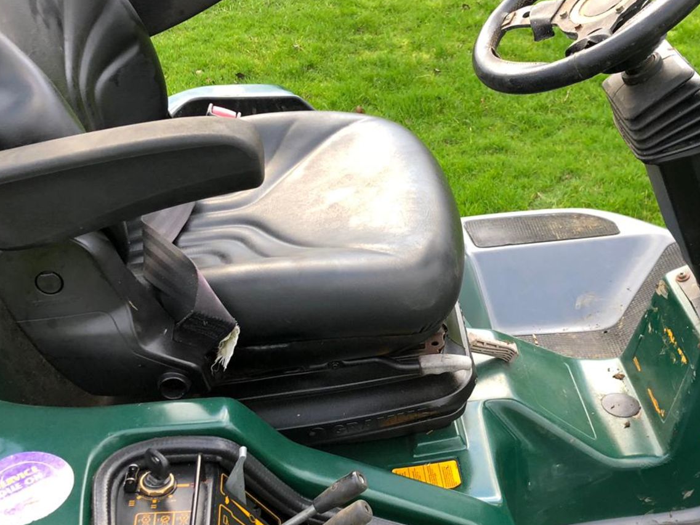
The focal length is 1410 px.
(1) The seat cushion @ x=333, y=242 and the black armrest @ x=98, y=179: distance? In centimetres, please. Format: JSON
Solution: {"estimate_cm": 37.1}
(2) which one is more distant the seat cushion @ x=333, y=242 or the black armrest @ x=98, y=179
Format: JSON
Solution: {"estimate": "seat cushion"}
